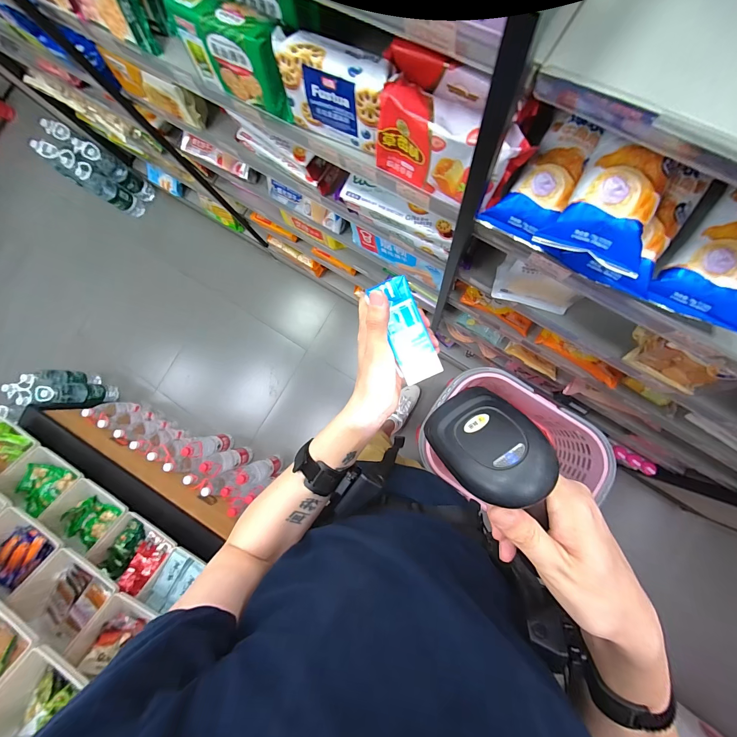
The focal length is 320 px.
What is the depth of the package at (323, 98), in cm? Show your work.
Edge pixels: (271, 40), (387, 81)
Physical size ~ 16.5 cm
Apparent size = sqrt((387 - 271)**2 + (81 - 40)**2) = 123 px
Distance from the camera = focal length * physical size / apparent size = 320 * 16.5 / 123 = 42.9 cm
